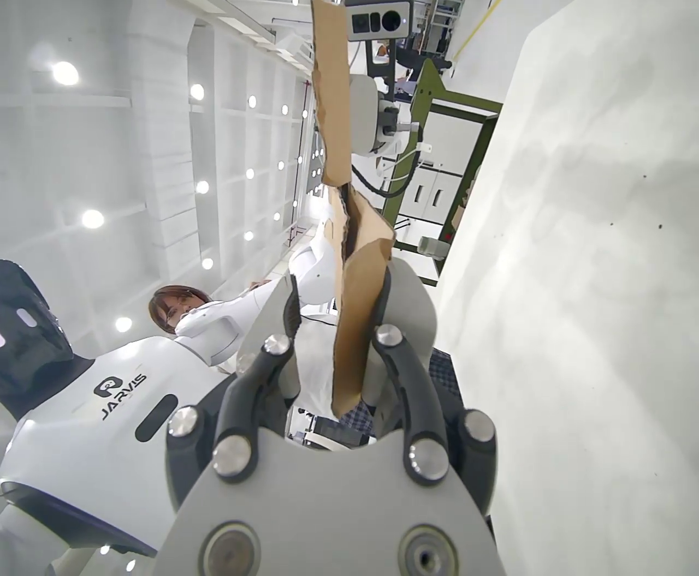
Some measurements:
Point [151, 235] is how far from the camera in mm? 3969
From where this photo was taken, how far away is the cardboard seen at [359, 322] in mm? 98
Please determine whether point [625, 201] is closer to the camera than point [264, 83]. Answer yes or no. yes
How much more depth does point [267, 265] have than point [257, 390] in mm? 6512
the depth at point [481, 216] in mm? 502
